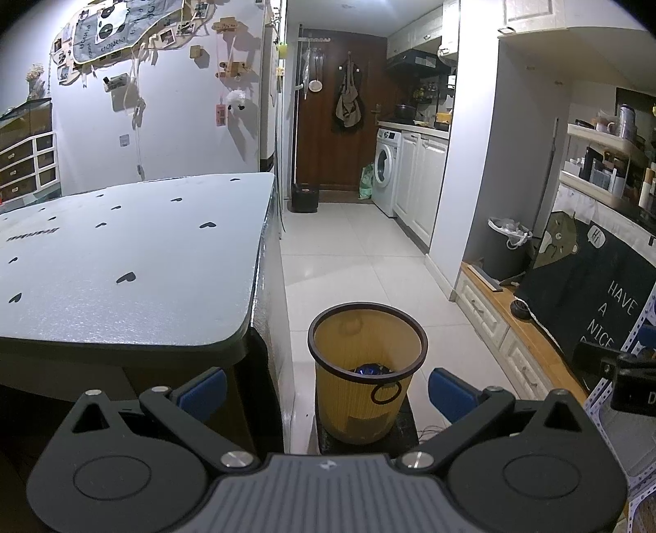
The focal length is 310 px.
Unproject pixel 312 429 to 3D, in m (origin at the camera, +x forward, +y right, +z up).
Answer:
(0.944, -0.051, -0.427)

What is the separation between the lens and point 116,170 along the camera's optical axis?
3.695ft

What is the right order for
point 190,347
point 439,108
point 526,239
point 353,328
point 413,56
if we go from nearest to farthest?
point 190,347 → point 353,328 → point 526,239 → point 413,56 → point 439,108

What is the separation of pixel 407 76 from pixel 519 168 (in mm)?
2304

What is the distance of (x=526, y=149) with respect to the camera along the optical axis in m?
1.149

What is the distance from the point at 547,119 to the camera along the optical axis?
1052 millimetres

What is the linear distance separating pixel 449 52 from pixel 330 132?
1814mm

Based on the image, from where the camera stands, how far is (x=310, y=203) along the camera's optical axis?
2.732 meters

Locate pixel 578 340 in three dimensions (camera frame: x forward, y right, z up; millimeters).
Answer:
(830, 913, -150)

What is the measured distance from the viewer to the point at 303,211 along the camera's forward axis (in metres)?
2.765

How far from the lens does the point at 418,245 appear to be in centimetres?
225.3

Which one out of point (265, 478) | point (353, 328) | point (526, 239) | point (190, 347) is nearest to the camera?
point (265, 478)

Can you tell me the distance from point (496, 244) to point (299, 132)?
97.41 inches

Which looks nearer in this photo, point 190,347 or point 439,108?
point 190,347

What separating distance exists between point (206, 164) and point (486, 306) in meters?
1.462

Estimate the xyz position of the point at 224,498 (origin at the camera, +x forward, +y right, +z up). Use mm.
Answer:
(47, -20, -38)

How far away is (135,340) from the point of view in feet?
0.749

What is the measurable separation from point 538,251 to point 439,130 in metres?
1.108

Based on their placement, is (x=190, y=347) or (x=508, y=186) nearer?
(x=190, y=347)

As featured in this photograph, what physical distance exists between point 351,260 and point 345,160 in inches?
69.05

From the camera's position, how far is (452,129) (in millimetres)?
1499

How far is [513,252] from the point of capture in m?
1.284

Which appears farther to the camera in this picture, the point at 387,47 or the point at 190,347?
the point at 387,47
